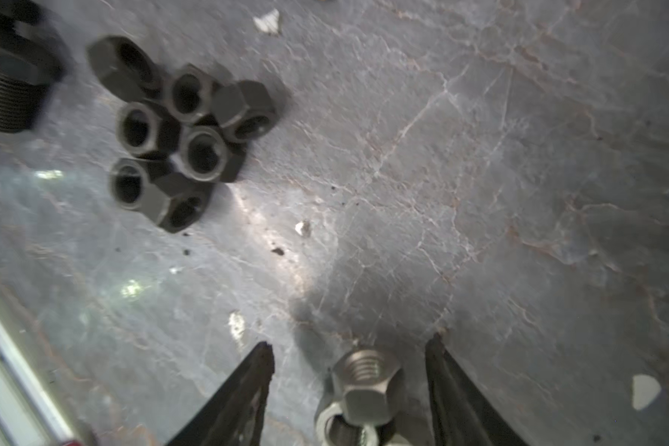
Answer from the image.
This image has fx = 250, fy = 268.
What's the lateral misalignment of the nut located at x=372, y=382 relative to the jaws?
0.010 m to the right

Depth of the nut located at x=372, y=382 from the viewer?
0.085 m

